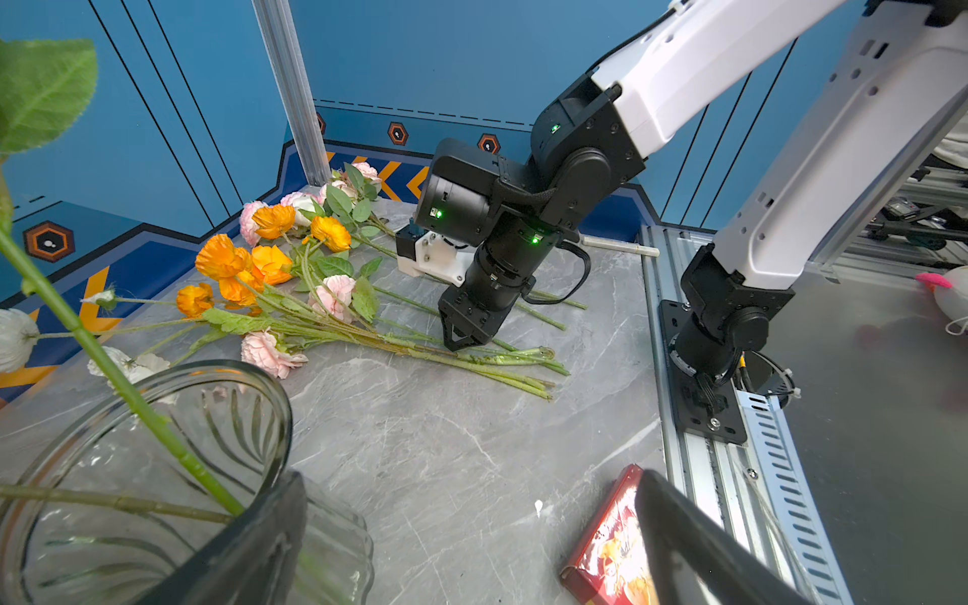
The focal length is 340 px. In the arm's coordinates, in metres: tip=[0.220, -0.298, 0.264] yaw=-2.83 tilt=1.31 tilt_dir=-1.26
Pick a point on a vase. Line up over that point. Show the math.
Vase: pixel (78, 553)
Spot straight below the gripper: below the image
Offset right in the image ≈ -0.150 m
Offset up in the image ≈ 0.000 m
Image right, in the arm's axes = (cos(yaw), sin(yaw)) = (cos(-2.83), sin(-2.83)) = (-0.952, -0.307)
Image up, in the arm's axes = (-sin(yaw), cos(yaw)) = (0.307, -0.952)
Move = offset right × image right + offset up × image up = -0.150 × (-0.952, -0.307) + 0.000 × (0.307, -0.952) = (0.143, 0.046) m
Goal = tip + move = (0.220, -0.298) + (0.143, 0.046) = (0.363, -0.252) m
Distance to move = √(0.143² + 0.046²) = 0.150 m
Lined up before the move (within 0.02 m)? 0.150 ≥ 0.02, so no
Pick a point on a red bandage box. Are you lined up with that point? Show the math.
Red bandage box: pixel (606, 576)
Spot straight below the gripper: below the image
Offset right in the image ≈ 0.104 m
Offset up in the image ≈ 0.021 m
Image right, in the arm's axes = (cos(yaw), sin(yaw)) = (cos(-2.83), sin(-2.83)) = (-0.952, -0.307)
Image up, in the arm's axes = (-sin(yaw), cos(yaw)) = (0.307, -0.952)
Move = offset right × image right + offset up × image up = 0.104 × (-0.952, -0.307) + 0.021 × (0.307, -0.952) = (-0.093, -0.052) m
Goal = tip + move = (0.220, -0.298) + (-0.093, -0.052) = (0.127, -0.350) m
Distance to move = √((-0.093)² + (-0.052)²) = 0.107 m
Lined up (within 0.02 m)? 0.107 ≥ 0.02, so no
